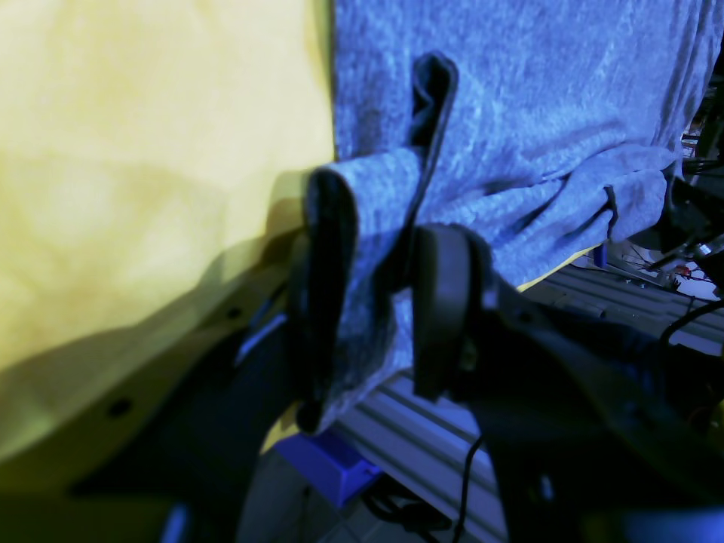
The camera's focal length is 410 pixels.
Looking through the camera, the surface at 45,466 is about 5.1 cm away.
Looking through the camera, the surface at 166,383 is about 6.6 cm away.
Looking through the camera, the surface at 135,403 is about 6.2 cm away.
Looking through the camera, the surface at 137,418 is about 5.9 cm away.
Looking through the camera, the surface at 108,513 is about 4.2 cm away.
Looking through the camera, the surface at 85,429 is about 5.7 cm away.
